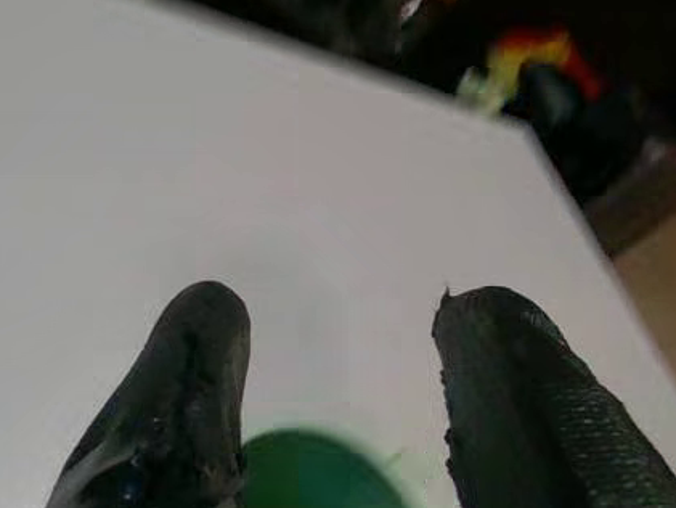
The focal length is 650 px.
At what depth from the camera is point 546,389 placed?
0.230 feet

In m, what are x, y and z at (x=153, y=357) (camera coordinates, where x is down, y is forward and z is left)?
(0.012, 0.075, 0.022)

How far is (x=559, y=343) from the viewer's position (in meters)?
0.081

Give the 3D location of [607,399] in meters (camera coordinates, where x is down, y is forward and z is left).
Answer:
(0.015, 0.070, -0.028)

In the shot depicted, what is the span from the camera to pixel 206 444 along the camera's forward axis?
0.220ft

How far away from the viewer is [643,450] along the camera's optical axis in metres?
0.064

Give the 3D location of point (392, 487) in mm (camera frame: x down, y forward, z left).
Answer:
(80, 222, -18)

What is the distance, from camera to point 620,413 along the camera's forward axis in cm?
6.8

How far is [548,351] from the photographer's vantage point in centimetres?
7.7

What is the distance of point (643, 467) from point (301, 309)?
0.851 feet

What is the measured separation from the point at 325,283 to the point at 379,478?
13.1 centimetres

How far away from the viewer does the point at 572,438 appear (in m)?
0.064

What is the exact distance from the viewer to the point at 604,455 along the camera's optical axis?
63 mm

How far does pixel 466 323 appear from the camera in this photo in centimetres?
9.0
